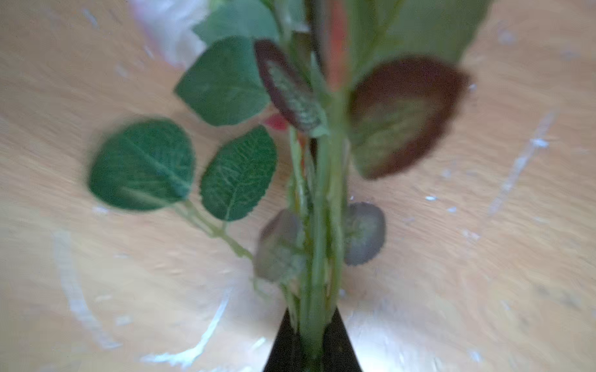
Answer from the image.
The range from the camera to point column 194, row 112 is 5 inches.
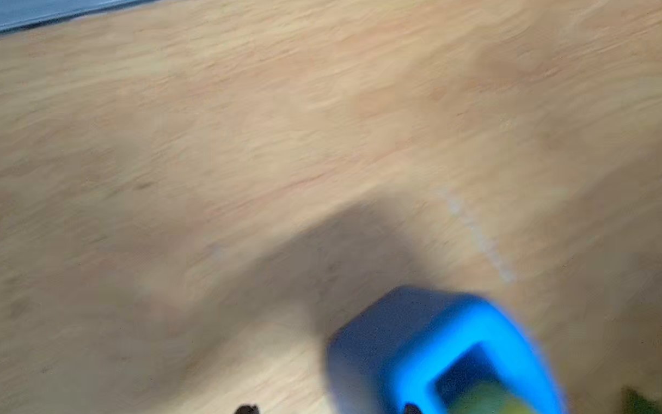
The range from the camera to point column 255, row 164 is 6 inches.
